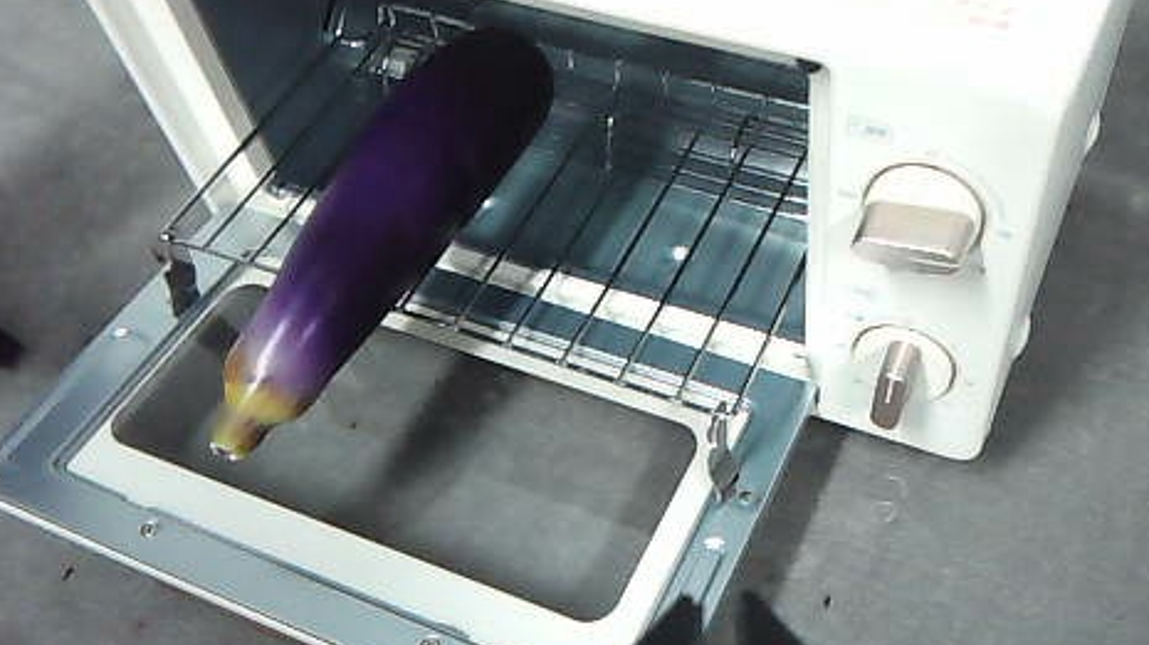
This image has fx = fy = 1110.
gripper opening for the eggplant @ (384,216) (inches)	1.9
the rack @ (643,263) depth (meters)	0.509
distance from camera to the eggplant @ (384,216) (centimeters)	42.6
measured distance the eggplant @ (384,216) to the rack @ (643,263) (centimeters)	12.6
